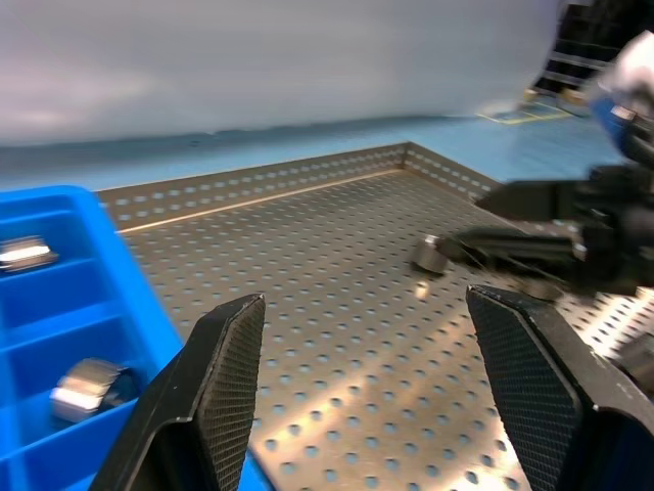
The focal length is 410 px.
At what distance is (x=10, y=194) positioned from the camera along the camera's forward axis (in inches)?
10.04

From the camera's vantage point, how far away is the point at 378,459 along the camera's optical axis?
22.1 centimetres

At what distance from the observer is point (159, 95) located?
45.2 cm

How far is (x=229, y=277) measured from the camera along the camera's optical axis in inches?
12.96

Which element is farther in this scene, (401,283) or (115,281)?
(401,283)

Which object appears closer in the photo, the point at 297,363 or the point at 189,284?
the point at 297,363

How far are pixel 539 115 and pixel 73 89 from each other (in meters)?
0.980

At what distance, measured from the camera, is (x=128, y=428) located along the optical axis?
6.1cm

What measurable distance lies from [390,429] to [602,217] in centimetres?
17.1

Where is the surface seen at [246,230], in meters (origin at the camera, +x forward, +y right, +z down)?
(0.396, -0.080, -0.020)

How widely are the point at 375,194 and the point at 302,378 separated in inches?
11.89

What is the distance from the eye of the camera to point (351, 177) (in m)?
0.536

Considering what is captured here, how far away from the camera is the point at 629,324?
0.339 meters

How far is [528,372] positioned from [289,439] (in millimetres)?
176

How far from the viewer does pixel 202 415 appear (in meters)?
0.063

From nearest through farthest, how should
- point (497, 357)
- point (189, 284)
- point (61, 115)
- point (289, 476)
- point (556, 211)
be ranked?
point (497, 357), point (289, 476), point (556, 211), point (189, 284), point (61, 115)

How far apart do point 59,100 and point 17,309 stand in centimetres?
26.7

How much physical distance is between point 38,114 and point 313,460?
0.420 m

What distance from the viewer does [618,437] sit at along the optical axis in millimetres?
59

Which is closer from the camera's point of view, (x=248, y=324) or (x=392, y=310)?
(x=248, y=324)

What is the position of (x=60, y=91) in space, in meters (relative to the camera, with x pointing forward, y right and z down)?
(0.396, -0.269, -0.161)

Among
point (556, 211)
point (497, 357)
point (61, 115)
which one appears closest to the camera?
point (497, 357)

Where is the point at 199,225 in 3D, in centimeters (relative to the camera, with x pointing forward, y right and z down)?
(38.8, -12.4, -2.4)
